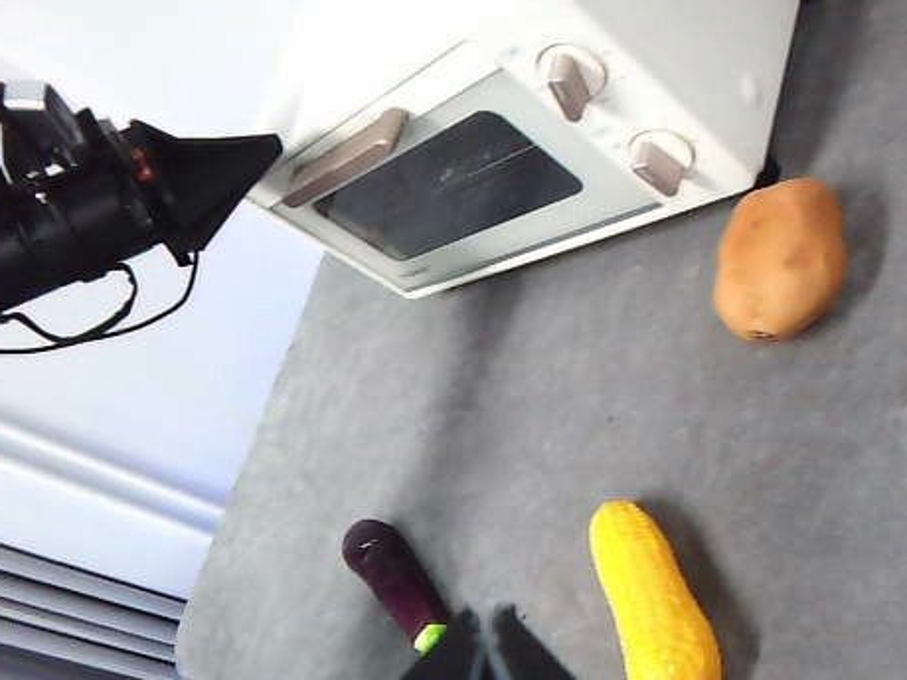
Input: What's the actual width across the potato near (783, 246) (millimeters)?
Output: 64 millimeters.
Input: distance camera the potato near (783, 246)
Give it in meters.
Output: 0.453 meters.
